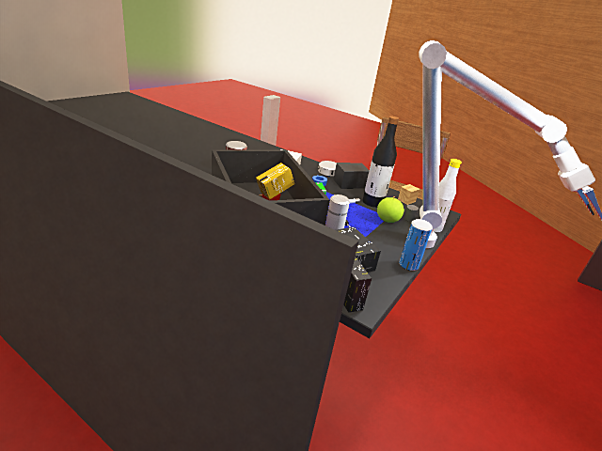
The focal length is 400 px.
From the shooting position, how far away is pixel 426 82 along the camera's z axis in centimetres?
96.4

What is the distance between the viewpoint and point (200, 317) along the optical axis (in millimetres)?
738

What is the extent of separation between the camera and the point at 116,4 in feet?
6.524

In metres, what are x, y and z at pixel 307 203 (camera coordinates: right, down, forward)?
(0.017, -0.060, 1.072)

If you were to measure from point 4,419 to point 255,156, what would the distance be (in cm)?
130.9

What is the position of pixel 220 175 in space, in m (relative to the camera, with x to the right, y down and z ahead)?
(-0.240, -0.150, 1.184)

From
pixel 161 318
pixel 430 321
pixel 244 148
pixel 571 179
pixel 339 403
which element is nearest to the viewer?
pixel 161 318

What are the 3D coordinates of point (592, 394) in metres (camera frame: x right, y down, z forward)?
(1.379, 0.800, 1.877)

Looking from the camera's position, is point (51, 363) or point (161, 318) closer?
point (161, 318)

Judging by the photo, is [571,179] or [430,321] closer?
[571,179]

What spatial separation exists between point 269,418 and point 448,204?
2.694 ft

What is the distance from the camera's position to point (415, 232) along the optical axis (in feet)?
3.291

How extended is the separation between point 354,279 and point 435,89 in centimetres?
50.8

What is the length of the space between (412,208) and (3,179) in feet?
3.871

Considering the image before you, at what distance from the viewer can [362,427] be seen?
1.577m

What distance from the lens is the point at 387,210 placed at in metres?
1.234

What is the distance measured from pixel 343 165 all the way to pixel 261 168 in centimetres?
30.7

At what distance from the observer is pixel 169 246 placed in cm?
71.1

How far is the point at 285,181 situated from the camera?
1200 millimetres

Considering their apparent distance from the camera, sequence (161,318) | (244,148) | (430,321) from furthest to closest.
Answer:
(430,321), (244,148), (161,318)

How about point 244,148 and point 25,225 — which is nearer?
point 25,225

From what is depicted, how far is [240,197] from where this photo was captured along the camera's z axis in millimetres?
562

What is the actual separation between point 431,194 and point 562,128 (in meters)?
0.356
